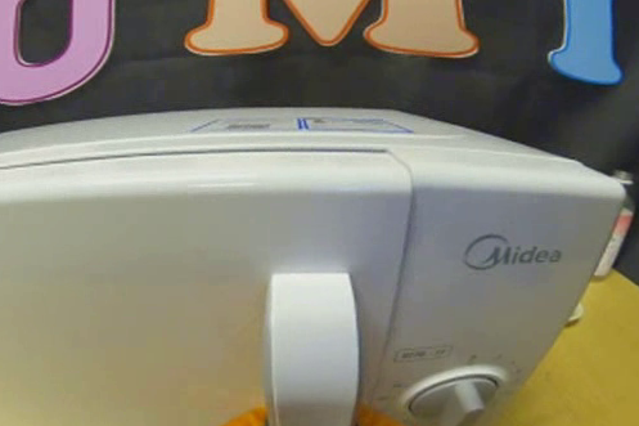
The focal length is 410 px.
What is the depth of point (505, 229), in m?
0.107
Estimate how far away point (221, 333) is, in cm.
12.2
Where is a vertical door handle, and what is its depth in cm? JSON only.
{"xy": [311, 358], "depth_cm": 9.8}
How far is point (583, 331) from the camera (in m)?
0.354
